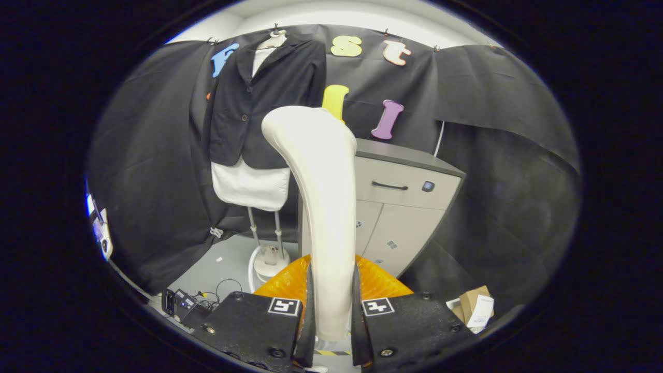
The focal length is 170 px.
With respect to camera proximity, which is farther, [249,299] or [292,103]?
[292,103]

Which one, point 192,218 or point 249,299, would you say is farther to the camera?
point 192,218

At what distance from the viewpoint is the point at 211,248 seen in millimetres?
1163

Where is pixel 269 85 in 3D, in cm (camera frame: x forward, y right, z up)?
(41.6, -21.9, 40.9)

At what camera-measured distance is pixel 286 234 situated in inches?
49.80

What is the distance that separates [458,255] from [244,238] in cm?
175.6

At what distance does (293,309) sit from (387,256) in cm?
65.8

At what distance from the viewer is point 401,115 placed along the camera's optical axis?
3.008 feet

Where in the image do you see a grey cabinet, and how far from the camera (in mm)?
[409,207], 521 mm

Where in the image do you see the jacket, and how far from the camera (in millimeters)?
(267,103), 444 millimeters

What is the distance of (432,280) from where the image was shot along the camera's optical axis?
0.828 metres

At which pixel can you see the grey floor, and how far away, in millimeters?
(228, 259), 1112 millimeters

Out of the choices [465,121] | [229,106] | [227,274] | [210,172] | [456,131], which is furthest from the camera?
[210,172]

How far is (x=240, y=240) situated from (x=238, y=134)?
1.292 meters

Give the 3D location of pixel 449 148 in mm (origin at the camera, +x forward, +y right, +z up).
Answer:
(848, 706, 320)

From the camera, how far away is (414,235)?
0.582 metres

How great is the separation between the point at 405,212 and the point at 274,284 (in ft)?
1.705

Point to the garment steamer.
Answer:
(321, 207)

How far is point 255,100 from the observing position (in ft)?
1.425

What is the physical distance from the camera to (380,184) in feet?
1.554

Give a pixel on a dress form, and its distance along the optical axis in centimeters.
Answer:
(251, 186), 54.0 centimeters

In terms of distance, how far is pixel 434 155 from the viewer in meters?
0.959
